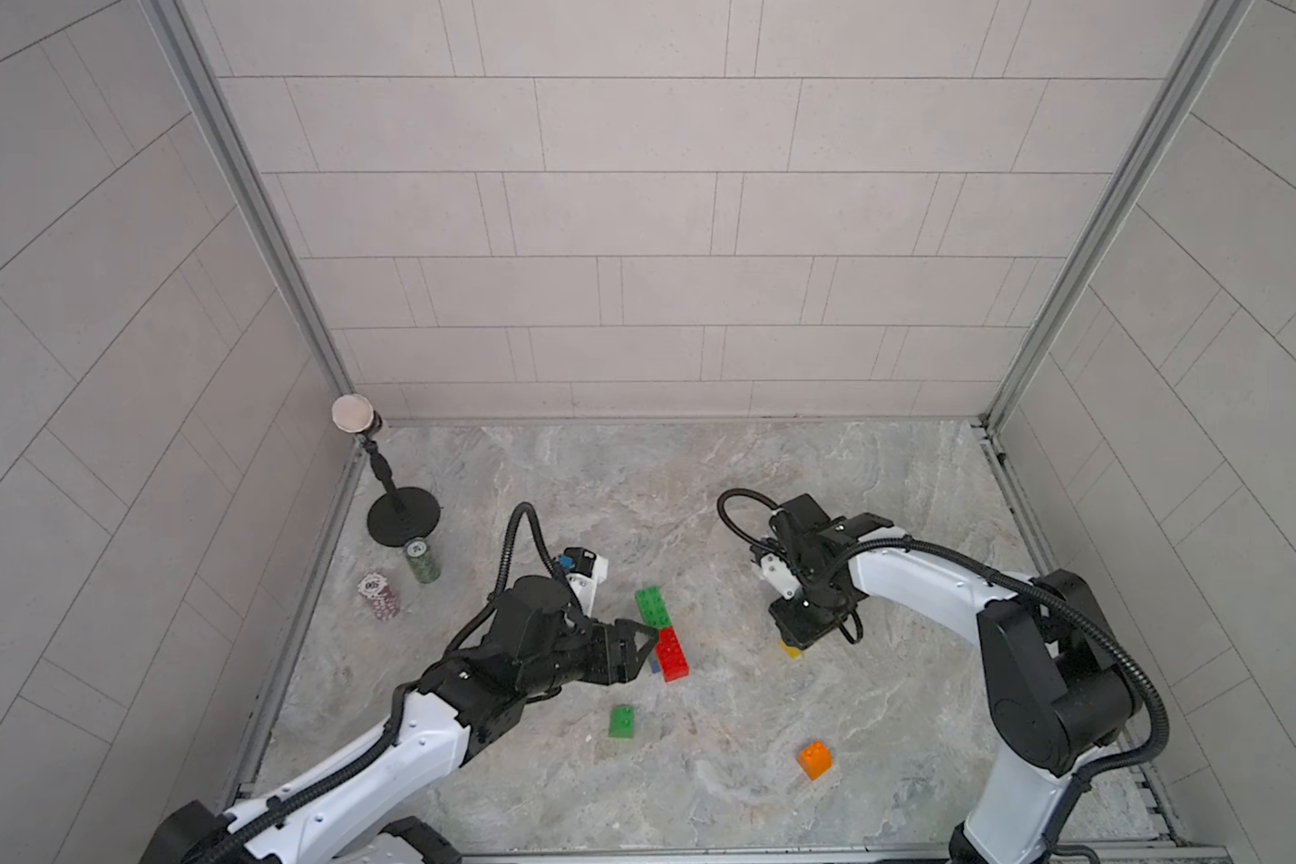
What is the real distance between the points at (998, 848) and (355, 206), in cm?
107.8
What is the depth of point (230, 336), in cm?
89.3
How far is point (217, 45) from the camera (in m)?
0.786
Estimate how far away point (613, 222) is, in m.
0.958
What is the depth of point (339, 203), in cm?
93.7
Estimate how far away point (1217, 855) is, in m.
0.766
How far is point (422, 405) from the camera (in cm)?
122.1
